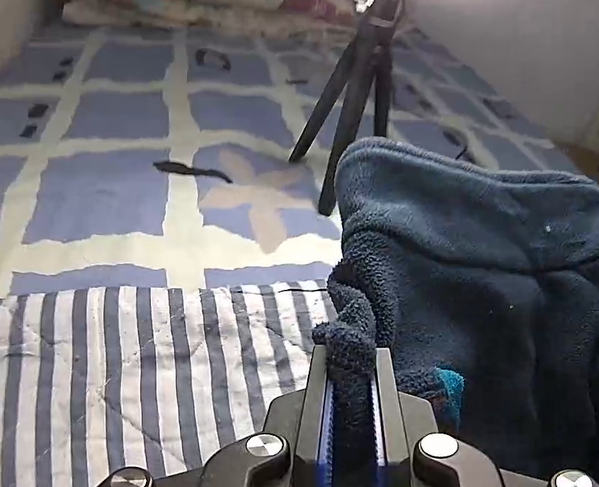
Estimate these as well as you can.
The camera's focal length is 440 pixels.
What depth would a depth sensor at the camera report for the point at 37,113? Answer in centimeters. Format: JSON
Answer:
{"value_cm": 45.6}
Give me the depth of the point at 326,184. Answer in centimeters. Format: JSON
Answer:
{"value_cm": 43.1}
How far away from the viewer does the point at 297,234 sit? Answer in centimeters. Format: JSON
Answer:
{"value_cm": 38.0}
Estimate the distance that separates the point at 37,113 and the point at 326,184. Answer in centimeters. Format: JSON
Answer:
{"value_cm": 37.3}
